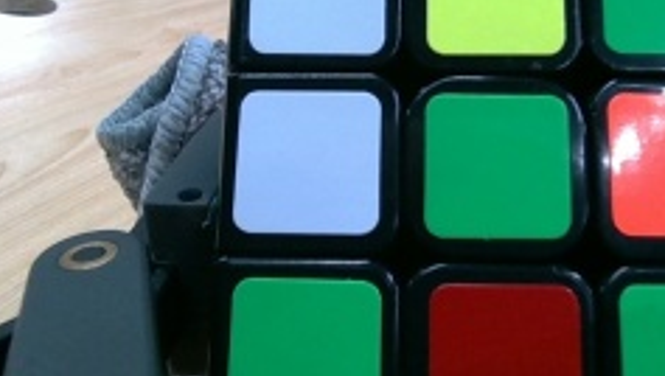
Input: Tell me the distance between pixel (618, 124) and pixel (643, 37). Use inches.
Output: 0.4 in
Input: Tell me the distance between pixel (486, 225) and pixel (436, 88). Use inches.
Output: 0.7 in
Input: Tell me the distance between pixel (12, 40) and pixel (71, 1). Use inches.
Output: 3.4 in
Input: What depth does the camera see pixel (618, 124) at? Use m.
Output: 0.068 m
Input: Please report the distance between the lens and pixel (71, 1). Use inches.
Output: 19.2 in
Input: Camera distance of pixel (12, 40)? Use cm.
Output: 41.6 cm
